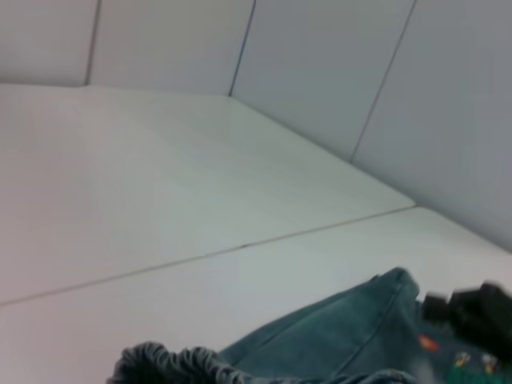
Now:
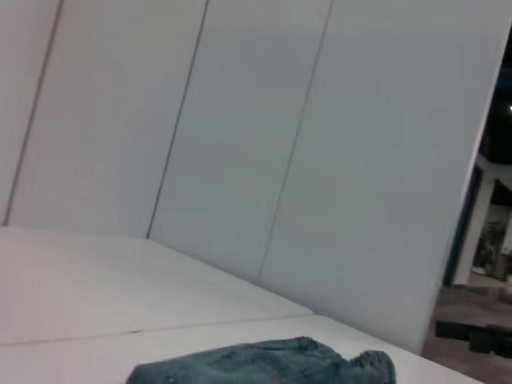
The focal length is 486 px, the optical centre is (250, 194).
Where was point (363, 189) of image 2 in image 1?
[501, 69]
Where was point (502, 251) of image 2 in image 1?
out of view
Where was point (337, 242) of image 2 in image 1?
[454, 129]
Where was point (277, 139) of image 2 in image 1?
out of view
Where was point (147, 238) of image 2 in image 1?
[230, 95]
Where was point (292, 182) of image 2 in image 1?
[408, 49]
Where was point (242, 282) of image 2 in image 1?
[335, 161]
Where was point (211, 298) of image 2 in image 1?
[308, 188]
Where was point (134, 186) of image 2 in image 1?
[217, 38]
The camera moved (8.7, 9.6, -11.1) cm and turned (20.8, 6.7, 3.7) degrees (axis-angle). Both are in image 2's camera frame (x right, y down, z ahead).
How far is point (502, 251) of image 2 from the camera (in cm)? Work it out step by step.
Same point in image 1: out of view, so can't triangulate
Estimated depth ≈ 485.2 cm
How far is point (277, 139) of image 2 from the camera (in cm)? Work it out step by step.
Same point in image 1: out of view, so can't triangulate
Estimated depth ≈ 119.2 cm
